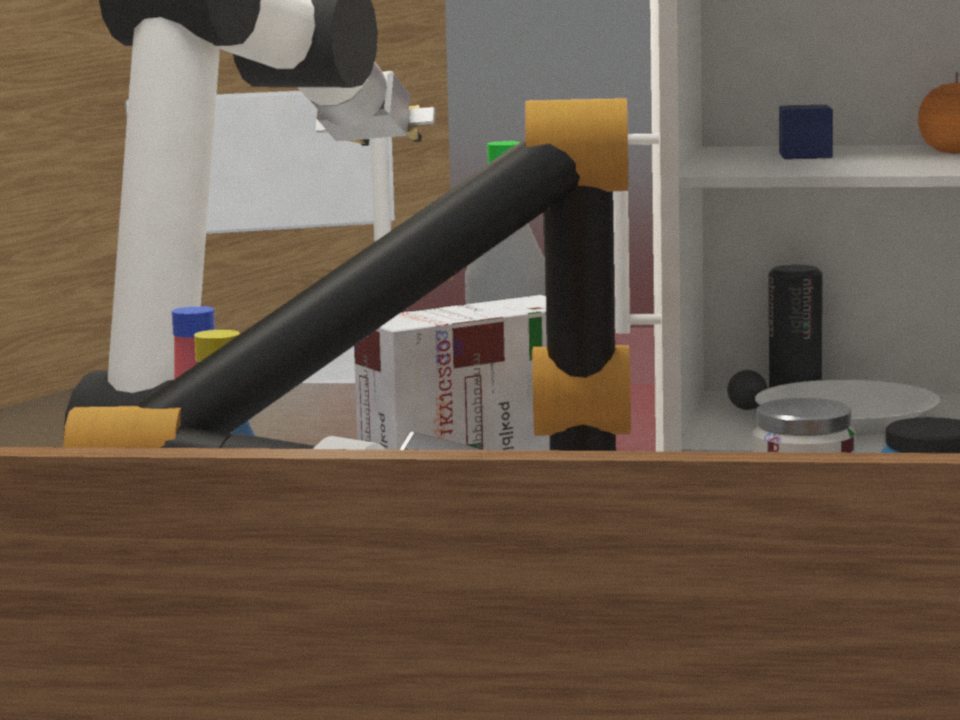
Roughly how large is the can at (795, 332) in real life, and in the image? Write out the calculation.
Physical size ≈ 11.7 cm
Opposite edges: (795, 265), (795, 382)
Size in the image = 382 − 265 = 117 px
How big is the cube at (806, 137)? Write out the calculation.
Physical size ≈ 5.0 cm
Opposite edges: (806, 105), (806, 158)
Size in the image = 158 − 105 = 53 px
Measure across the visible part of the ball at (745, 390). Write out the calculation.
Physical size ≈ 3.8 cm
Opposite edges: (738, 407), (753, 371)
Size in the image = √((753 − 738)² + (407 − 371)²) = 39 px
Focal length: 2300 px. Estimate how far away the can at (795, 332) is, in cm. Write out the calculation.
Depth = focal length × physical size ÷ size in the image = 2300 × 11.7 ÷ 117 = 230.0 cm
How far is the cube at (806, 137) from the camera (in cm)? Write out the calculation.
Depth = focal length × physical size ÷ size in the image = 2300 × 5.0 ÷ 53 = 217.0 cm
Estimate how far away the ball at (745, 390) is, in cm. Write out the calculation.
Depth = focal length × physical size ÷ size in the image = 2300 × 3.8 ÷ 39 = 224.1 cm
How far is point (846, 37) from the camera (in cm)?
227.8
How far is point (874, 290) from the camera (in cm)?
232.1
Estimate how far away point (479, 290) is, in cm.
201.9
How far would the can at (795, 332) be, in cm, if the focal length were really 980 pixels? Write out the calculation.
Depth = focal length × physical size ÷ size in the image = 980 × 11.7 ÷ 117 = 98.0 cm
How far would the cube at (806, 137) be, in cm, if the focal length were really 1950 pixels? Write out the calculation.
Depth = focal length × physical size ÷ size in the image = 1950 × 5.0 ÷ 53 = 184.0 cm
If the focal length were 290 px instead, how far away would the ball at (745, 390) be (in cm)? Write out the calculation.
Depth = focal length × physical size ÷ size in the image = 290 × 3.8 ÷ 39 = 28.3 cm
